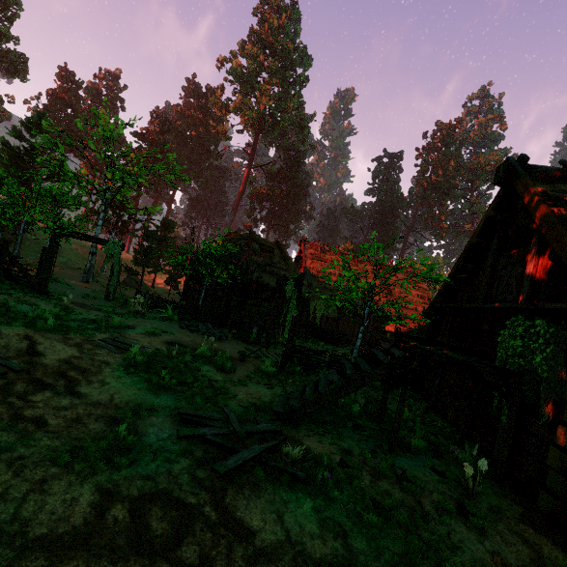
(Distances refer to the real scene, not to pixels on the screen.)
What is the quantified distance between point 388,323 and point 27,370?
973 centimetres

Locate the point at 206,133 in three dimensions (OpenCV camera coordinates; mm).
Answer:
(-15325, -29614, 62004)

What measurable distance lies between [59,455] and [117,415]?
156 cm

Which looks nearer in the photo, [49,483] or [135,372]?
[49,483]

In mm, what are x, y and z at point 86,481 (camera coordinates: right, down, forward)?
(-2446, 2460, 3781)

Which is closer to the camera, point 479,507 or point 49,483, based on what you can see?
point 49,483

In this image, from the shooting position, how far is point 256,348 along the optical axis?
14728 millimetres

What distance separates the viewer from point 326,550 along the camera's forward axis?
3.75 metres

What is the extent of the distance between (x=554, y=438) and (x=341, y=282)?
736 cm

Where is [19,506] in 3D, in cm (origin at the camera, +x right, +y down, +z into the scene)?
(-280, 237, 323)

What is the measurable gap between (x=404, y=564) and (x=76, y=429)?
16.8 feet

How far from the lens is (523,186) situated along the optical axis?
8117 mm

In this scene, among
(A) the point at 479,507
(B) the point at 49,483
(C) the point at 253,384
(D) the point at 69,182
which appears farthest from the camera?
(D) the point at 69,182

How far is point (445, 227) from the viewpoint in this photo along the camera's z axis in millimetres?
58825

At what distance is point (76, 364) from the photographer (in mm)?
7189

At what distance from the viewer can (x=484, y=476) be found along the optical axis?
6.22 m

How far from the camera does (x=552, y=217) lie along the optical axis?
6.79m

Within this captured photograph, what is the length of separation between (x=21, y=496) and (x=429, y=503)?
557cm

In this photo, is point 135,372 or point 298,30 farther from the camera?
point 298,30

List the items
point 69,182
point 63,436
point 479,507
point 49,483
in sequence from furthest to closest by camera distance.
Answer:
1. point 69,182
2. point 479,507
3. point 63,436
4. point 49,483

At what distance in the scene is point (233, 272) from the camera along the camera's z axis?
58.1ft

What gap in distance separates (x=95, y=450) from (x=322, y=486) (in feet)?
11.1

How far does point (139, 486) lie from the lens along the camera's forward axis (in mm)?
3919
